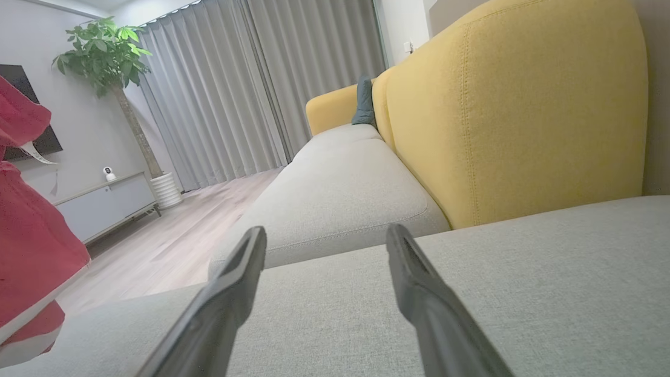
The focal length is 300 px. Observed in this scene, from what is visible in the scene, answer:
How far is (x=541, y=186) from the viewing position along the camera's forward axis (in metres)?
0.51

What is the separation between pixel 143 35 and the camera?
3566 millimetres

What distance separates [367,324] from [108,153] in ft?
11.83

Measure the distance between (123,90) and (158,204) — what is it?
48.75 inches

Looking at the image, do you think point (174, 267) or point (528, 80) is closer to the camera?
point (528, 80)

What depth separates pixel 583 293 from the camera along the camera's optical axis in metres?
0.25

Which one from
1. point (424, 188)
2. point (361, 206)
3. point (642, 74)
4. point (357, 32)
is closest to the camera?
point (642, 74)

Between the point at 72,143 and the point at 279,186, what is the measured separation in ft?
8.85

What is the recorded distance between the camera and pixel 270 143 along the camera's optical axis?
380.5cm

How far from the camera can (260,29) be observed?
3500 mm

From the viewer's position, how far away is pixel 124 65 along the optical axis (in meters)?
2.93

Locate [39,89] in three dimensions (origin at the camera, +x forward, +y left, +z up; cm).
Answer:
(242.4, 253.5, 85.9)

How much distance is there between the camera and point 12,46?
7.468ft

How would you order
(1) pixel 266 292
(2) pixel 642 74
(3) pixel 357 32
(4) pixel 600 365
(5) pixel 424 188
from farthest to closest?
(3) pixel 357 32
(5) pixel 424 188
(2) pixel 642 74
(1) pixel 266 292
(4) pixel 600 365

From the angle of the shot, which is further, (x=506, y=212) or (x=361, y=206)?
(x=361, y=206)

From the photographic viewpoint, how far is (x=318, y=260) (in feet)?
1.53

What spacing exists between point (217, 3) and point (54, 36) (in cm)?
164.5

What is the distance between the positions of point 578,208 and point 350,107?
95.56 inches

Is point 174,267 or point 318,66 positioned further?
point 318,66

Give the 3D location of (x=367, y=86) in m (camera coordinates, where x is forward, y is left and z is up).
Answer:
(2.350, -0.245, 0.775)

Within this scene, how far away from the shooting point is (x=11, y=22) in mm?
2316

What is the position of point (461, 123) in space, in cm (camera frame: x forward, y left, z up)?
(51.7, -21.1, 10.8)

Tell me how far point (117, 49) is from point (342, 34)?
232.6 cm
